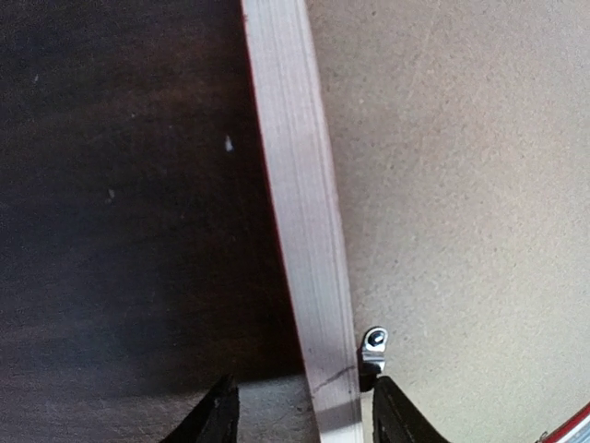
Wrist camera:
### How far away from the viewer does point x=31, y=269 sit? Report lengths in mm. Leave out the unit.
79

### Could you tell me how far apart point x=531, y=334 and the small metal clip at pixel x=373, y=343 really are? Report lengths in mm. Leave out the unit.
83

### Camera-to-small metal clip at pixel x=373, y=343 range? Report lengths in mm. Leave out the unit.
94

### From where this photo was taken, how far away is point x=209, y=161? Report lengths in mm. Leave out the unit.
82

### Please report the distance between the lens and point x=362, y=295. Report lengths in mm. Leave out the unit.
89

